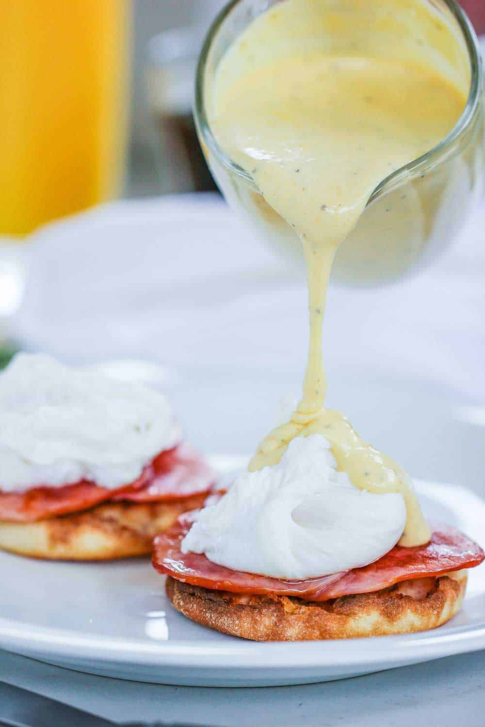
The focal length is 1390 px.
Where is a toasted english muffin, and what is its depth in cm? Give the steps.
Pixel: (327, 613)
Opposite edges: (177, 609), (460, 605)
Size in pixels = √((460 - 177)² + (609 - 605)²) = 283 px
Physical size ≈ 8.5 cm
Depth = focal length × physical size / size in pixels = 1390 × 8.5 / 283 = 41.7 cm
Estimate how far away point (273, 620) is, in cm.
41.5
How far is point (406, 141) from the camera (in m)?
0.477
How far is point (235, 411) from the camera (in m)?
0.607
